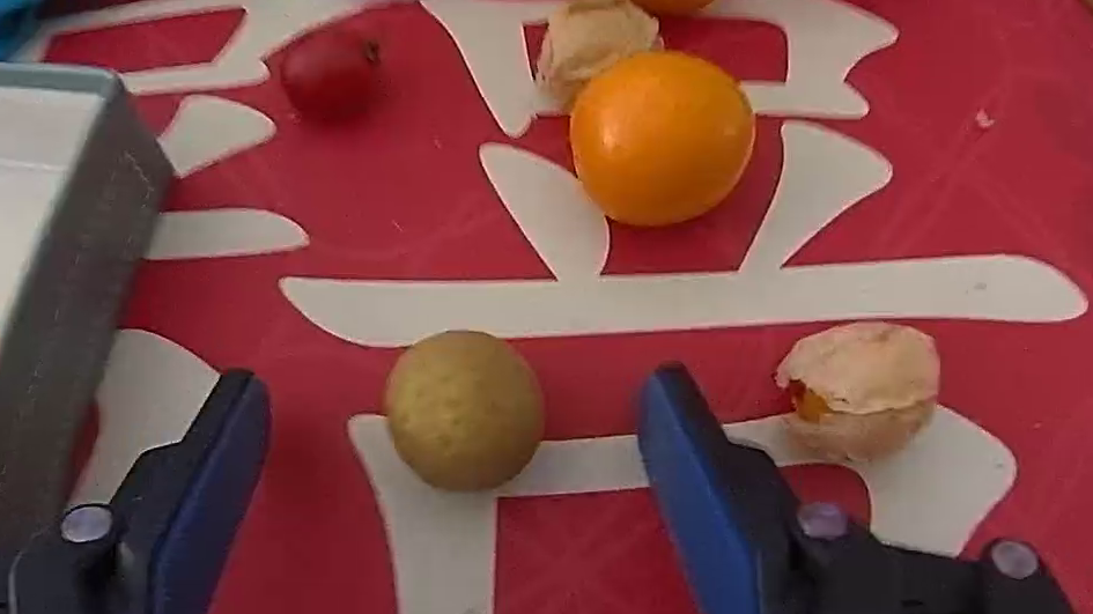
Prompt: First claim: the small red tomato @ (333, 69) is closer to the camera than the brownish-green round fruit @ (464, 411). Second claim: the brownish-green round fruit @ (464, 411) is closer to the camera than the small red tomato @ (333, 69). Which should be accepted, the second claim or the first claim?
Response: The second claim.

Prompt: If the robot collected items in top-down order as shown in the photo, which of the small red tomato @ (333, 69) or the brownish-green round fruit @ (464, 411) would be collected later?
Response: The brownish-green round fruit.

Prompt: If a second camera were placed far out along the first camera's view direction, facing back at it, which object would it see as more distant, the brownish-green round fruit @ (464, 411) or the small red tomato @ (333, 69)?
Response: The brownish-green round fruit.

